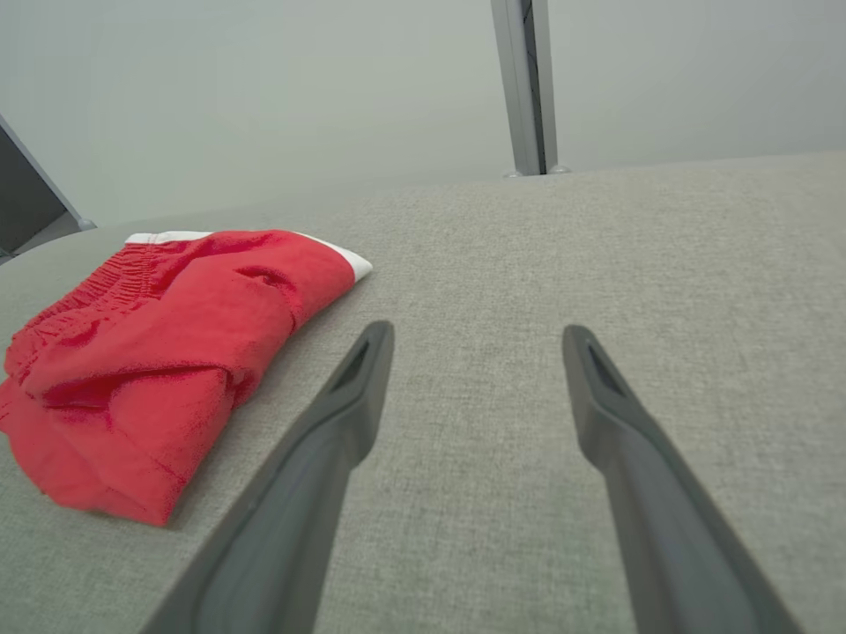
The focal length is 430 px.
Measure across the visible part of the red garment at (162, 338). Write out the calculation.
True size ≈ 14.6 cm
Endpoints: (41, 489), (249, 232)
Apparent size = √((249 − 41)² + (489 − 232)²) = 331 px
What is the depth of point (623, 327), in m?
0.19
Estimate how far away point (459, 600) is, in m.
0.13
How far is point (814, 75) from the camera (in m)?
0.49
